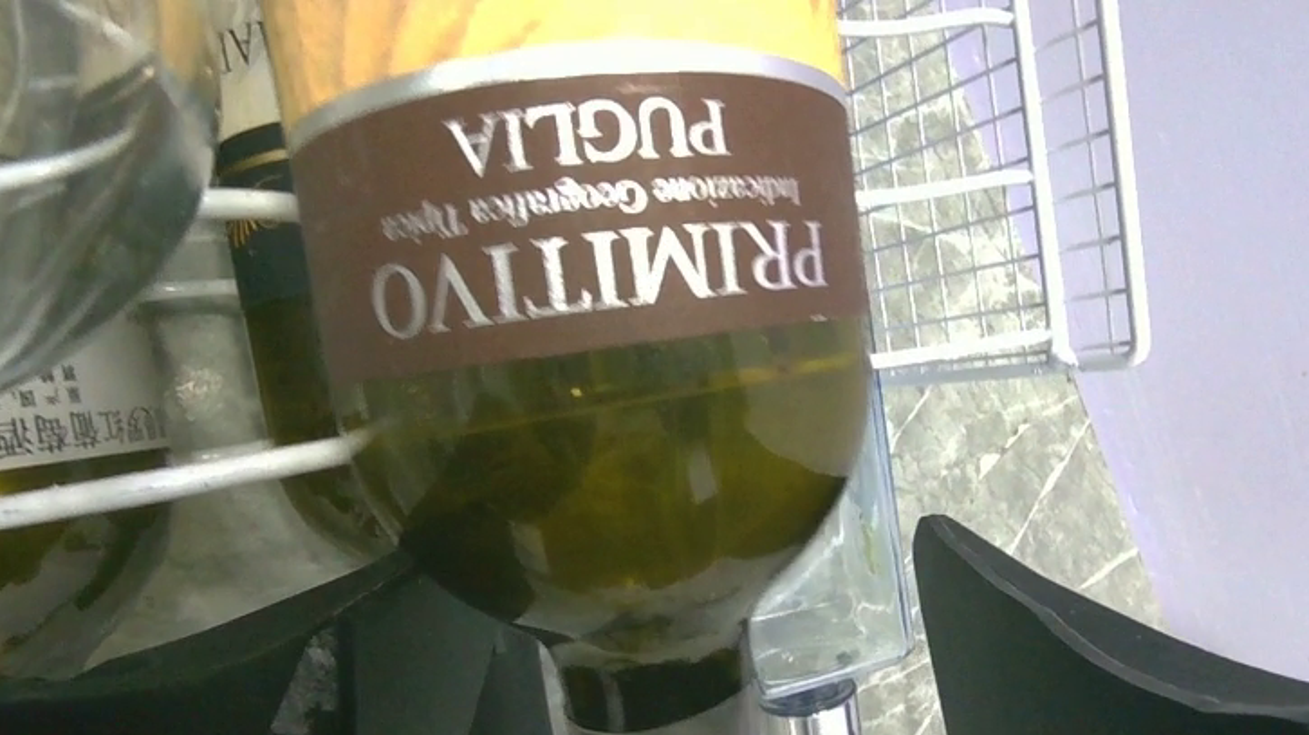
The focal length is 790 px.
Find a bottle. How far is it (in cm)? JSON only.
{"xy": [571, 161], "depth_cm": 7.7}
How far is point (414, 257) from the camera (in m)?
0.080
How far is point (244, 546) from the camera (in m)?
0.205
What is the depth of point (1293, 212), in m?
0.321
